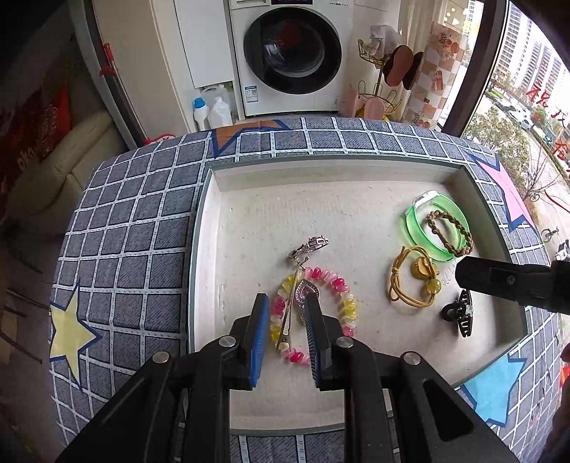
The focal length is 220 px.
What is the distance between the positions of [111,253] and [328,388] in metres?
0.247

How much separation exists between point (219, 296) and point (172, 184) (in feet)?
0.493

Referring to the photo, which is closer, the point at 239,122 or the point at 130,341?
the point at 130,341

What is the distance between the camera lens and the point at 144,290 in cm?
16.9

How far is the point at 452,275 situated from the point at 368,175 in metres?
0.132

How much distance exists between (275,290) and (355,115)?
1.244 metres

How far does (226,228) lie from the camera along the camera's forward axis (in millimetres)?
193

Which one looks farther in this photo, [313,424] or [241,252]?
[241,252]

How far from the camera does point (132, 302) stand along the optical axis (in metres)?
0.163

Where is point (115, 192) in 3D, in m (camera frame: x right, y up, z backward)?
(-0.236, 0.071, -0.228)

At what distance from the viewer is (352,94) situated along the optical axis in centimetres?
95.6

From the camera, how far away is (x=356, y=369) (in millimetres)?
61

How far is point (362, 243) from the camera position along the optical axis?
18.1 cm

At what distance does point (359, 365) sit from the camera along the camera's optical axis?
63 millimetres

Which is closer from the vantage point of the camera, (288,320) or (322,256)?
(288,320)

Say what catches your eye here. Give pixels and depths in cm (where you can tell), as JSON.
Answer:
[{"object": "silver charm chain", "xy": [309, 245]}, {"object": "grey grid cloth", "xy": [124, 249], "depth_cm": 18.8}, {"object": "cream tray", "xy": [320, 210], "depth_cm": 19.8}, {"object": "washing machine", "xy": [292, 57], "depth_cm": 77.5}, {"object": "metal hair clip", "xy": [288, 320], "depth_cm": 15.0}]

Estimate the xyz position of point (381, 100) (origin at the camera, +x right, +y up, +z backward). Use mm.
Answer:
(489, 740, -889)

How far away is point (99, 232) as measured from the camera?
20.0cm
